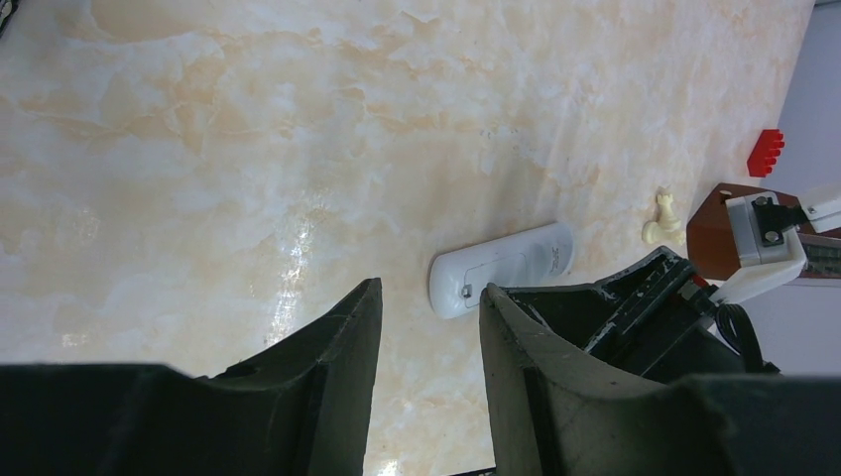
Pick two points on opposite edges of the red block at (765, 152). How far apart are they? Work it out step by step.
True size: about 7.2 cm
Edge pixels: (755, 175), (777, 129)
Apparent size = sqrt((777 - 755)^2 + (175 - 129)^2) = 51 px
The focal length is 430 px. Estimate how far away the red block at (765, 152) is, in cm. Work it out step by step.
Depth = focal length * true size / apparent size = 430 * 7.2 / 51 = 60.7 cm
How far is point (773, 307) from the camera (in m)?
0.658
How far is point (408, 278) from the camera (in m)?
0.285
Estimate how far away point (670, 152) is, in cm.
46.6
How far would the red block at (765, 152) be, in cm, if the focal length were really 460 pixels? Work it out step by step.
Depth = focal length * true size / apparent size = 460 * 7.2 / 51 = 64.9 cm
